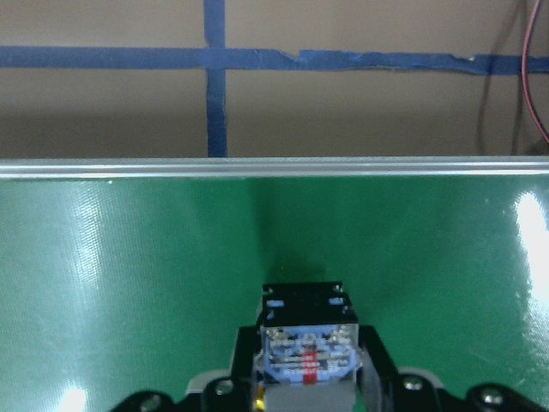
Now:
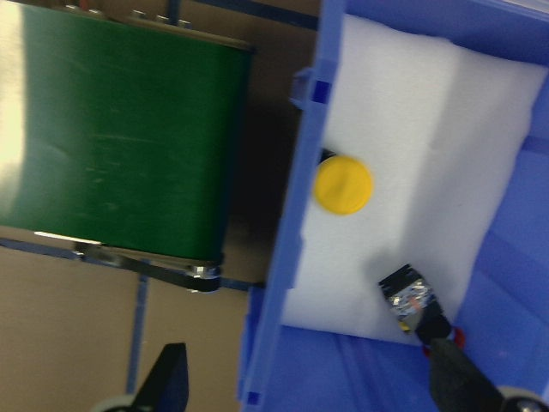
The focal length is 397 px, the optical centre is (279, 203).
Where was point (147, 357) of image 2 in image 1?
out of view
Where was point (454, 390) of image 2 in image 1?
on the gripper
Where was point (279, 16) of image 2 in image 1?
out of view
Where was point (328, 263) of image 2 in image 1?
out of view
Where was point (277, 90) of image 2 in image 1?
out of view
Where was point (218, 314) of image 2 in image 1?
out of view
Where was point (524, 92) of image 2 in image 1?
out of view
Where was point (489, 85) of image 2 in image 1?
out of view
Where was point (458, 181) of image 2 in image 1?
out of view
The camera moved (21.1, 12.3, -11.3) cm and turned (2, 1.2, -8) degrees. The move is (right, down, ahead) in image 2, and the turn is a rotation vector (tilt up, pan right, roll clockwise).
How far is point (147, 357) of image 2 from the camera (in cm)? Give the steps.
Match in image 1: out of view, so can't triangulate
Estimated depth ≈ 42.7 cm
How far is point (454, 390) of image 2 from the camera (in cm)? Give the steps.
Match in image 1: it moves with the camera, so can't triangulate
Estimated depth ≈ 12.5 cm
